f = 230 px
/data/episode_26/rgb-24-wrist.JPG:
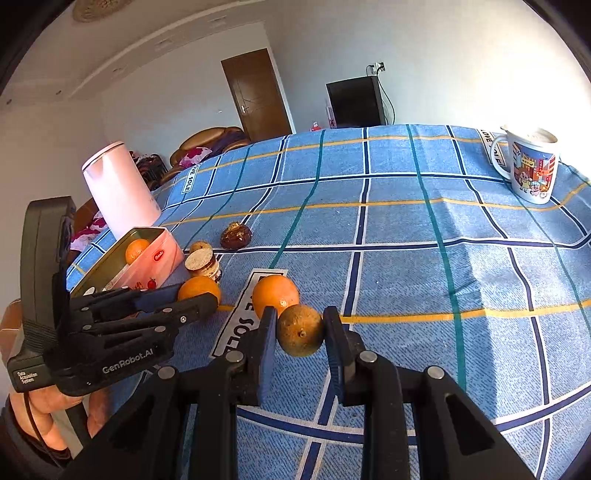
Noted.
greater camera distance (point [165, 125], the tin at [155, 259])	point [165, 125]
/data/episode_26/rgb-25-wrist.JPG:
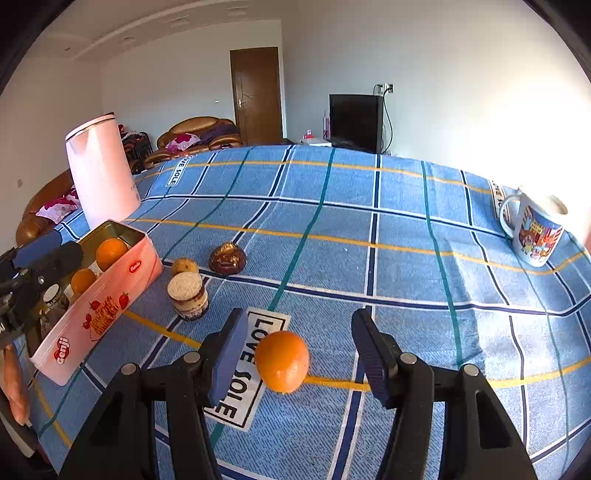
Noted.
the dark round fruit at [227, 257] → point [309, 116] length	3.17 meters
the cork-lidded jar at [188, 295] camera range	0.16 meters
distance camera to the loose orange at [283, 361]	0.12 meters
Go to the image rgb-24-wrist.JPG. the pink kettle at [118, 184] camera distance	0.35 meters
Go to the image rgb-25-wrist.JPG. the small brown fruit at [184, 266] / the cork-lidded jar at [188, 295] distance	0.05 meters
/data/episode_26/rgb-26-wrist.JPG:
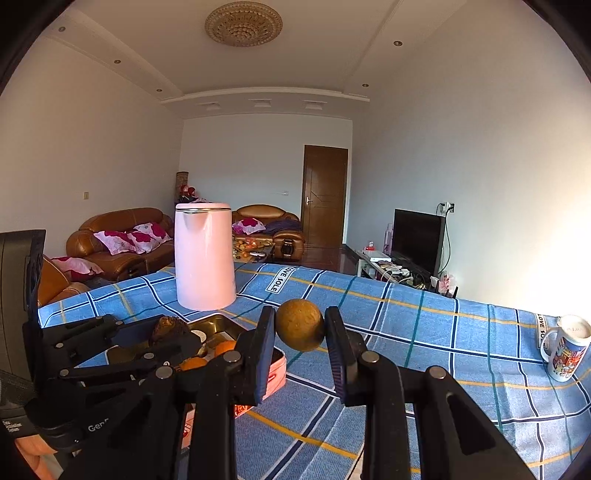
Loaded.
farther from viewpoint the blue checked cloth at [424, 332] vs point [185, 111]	point [185, 111]
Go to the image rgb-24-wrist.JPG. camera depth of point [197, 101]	3.11 meters
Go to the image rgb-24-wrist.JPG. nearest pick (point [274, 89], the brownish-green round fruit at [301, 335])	the brownish-green round fruit at [301, 335]
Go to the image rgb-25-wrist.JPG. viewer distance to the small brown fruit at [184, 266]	0.20 meters
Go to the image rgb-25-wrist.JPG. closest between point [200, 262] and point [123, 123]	point [200, 262]
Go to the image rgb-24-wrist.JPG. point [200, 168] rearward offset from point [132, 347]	0.38 meters
